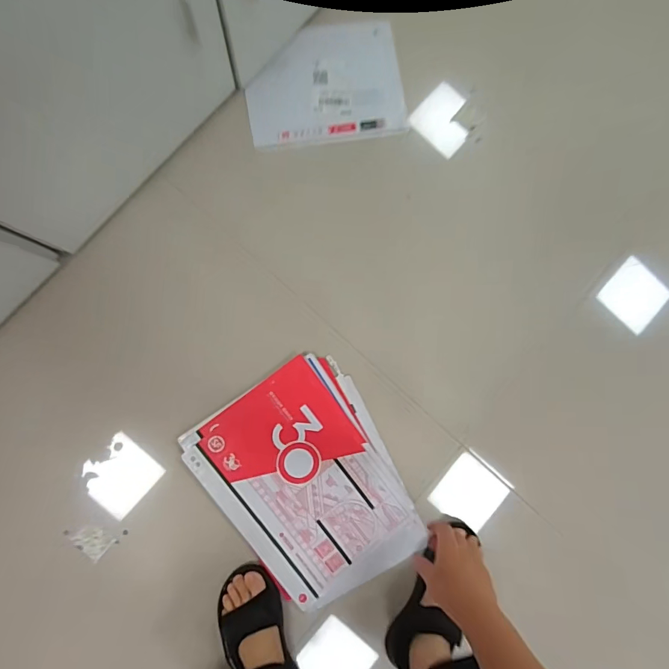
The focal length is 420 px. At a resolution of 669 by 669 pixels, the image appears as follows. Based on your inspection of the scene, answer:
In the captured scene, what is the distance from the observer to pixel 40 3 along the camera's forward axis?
1.253 feet

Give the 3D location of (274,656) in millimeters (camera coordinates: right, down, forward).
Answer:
(-93, 496, 646)

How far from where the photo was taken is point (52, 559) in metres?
1.081

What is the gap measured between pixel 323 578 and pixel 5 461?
2.370ft

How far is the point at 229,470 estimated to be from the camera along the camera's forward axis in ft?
2.261

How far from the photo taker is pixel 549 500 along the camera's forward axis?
2.009 metres

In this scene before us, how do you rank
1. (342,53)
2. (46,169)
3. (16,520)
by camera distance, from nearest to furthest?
1. (46,169)
2. (342,53)
3. (16,520)

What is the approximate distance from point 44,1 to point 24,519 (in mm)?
1116

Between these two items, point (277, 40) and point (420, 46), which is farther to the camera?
point (420, 46)

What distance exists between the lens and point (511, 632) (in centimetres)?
36.6

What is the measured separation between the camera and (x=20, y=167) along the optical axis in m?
0.529

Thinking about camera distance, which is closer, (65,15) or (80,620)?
(65,15)

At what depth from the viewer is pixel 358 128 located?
0.756 m

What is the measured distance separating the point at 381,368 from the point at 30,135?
0.705 m

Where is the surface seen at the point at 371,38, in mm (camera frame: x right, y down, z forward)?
(67, -539, 764)

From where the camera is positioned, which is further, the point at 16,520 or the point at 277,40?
the point at 16,520

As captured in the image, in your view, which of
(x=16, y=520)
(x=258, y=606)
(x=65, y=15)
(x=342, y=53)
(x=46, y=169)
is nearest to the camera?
(x=65, y=15)

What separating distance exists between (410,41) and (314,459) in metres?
1.445

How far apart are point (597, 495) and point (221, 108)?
2.247 meters

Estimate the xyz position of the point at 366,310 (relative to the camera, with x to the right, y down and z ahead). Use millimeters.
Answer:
(71, -52, 926)

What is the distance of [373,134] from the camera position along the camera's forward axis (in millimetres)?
770

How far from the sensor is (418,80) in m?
1.481

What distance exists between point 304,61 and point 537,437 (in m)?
1.883
